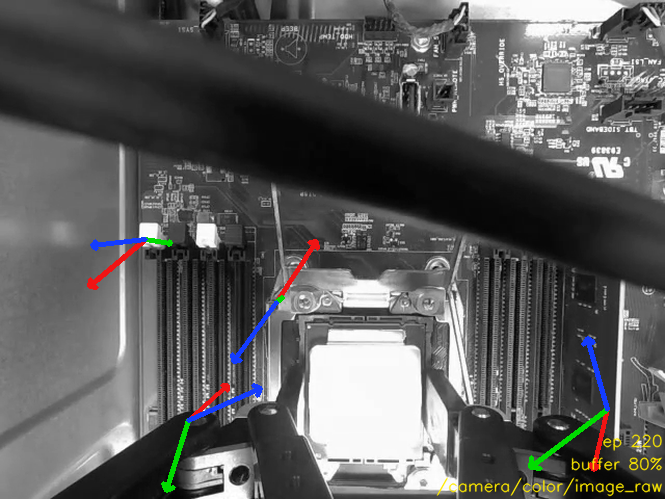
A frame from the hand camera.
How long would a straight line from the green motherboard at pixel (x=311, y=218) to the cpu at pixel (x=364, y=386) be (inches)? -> 2.6 inches
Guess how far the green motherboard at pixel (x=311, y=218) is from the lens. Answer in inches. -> 6.3 inches
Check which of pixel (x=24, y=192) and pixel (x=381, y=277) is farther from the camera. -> pixel (x=381, y=277)
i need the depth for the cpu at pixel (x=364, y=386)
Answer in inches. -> 6.0 inches
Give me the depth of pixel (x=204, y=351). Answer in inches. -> 6.3 inches
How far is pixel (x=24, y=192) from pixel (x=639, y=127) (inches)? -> 8.2 inches
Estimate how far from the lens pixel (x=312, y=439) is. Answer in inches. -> 6.0 inches
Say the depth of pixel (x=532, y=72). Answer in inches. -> 6.1 inches
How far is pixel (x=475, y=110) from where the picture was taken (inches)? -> 6.2 inches
